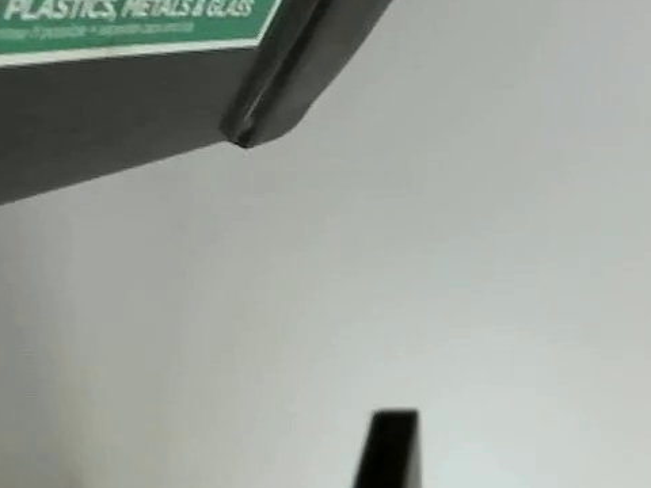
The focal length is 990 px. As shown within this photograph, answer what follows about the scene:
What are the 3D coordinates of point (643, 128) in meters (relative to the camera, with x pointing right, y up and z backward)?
(0.203, 0.075, -0.623)

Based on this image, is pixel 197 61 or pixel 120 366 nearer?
pixel 197 61

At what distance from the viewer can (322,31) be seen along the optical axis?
480 millimetres

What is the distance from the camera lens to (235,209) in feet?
2.351

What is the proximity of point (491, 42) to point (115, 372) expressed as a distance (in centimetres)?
36.0

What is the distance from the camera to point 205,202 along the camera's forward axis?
0.721 metres

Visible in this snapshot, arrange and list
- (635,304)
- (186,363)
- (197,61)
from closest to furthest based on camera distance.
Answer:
(197,61)
(635,304)
(186,363)

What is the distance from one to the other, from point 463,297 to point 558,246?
75mm

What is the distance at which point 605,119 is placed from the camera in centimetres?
63.0

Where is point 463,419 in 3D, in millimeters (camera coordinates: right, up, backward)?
(97, -124, -694)

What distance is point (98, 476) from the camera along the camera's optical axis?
78.1cm

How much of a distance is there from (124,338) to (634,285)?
36.7cm

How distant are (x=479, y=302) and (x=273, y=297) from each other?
0.148 meters

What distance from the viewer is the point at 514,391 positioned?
26.71 inches

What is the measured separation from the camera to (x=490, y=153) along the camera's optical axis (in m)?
0.657

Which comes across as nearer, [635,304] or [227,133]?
[227,133]

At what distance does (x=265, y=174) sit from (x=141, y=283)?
12.2cm

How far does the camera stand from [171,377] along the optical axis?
74.9 centimetres

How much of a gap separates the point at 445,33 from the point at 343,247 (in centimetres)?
16.0

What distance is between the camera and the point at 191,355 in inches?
29.31

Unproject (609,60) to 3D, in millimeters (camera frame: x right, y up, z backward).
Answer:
(180, 117, -623)

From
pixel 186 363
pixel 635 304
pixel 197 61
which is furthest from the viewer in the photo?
pixel 186 363

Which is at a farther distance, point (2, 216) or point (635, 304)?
point (2, 216)
